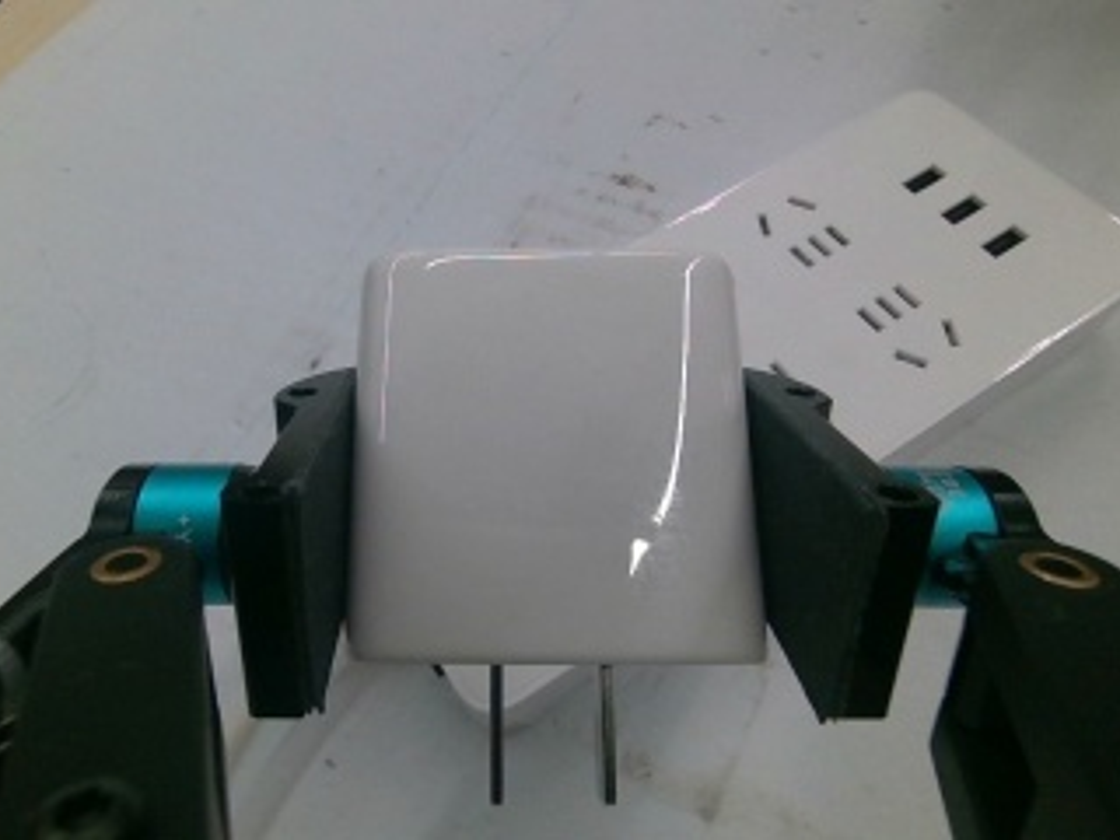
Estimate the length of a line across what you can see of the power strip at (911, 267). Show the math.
Physical size ≈ 8.6 cm
Endpoints: (811, 148), (1010, 383)
Size in pixels = √((1010 - 811)² + (383 - 148)²) = 308 px
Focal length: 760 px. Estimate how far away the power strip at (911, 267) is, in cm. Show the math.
Depth = focal length · physical size / size in pixels = 760 · 8.6 / 308 = 21.2 cm
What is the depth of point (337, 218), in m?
0.27
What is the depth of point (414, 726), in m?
0.19
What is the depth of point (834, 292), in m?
0.20
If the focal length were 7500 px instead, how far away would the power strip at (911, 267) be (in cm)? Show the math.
Depth = focal length · physical size / size in pixels = 7500 · 8.6 / 308 = 209.4 cm
